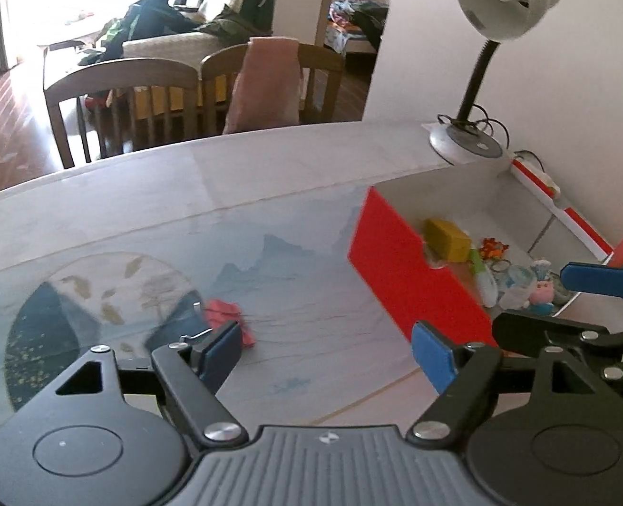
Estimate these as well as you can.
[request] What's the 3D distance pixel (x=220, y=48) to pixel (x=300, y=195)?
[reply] About 1471 millimetres apart.
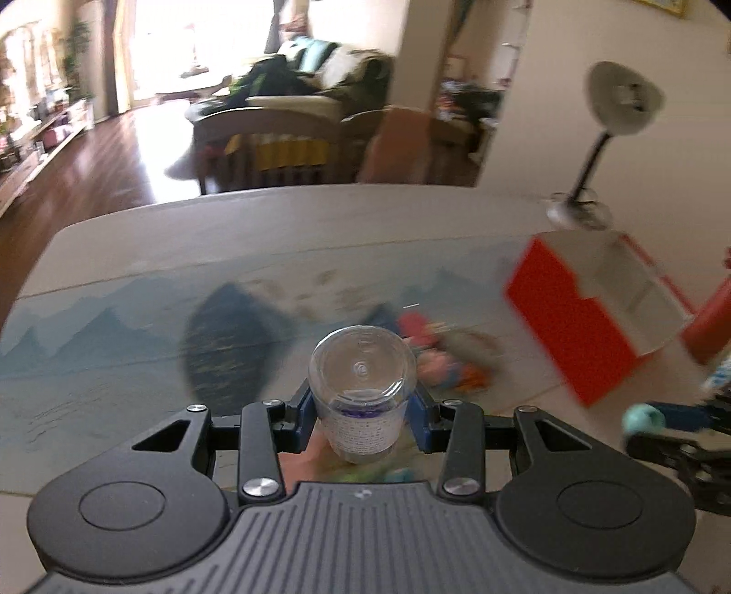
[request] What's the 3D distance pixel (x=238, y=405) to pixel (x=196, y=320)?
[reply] About 119 millimetres apart.
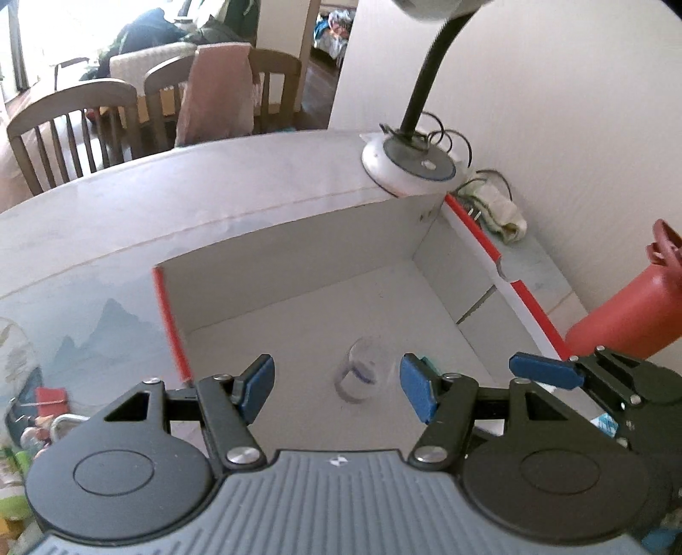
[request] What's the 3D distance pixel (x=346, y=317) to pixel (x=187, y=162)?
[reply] About 322 millimetres apart.
